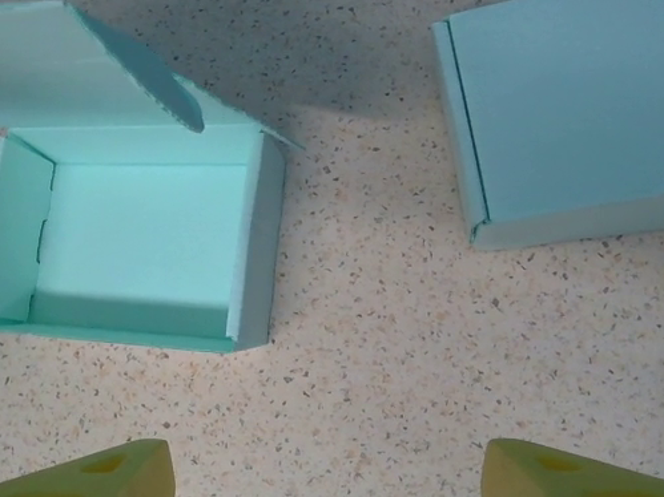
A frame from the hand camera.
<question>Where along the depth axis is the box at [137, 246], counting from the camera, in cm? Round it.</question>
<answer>29 cm.</answer>
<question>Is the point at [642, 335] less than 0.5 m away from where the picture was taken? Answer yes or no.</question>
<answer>Yes.</answer>
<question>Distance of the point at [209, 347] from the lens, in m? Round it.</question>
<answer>0.24 m.</answer>
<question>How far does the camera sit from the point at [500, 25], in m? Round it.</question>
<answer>0.24 m.</answer>
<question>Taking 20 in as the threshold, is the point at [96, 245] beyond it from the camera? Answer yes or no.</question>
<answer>No.</answer>
